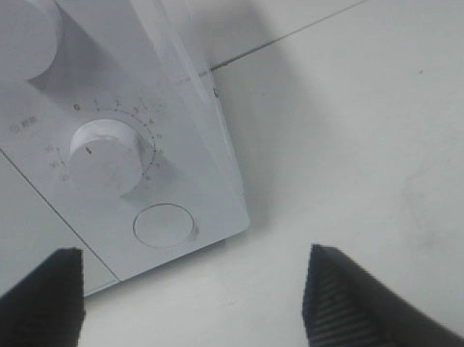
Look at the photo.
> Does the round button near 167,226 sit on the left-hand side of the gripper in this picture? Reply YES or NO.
YES.
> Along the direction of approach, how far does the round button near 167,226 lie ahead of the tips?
Around 5.9 inches.
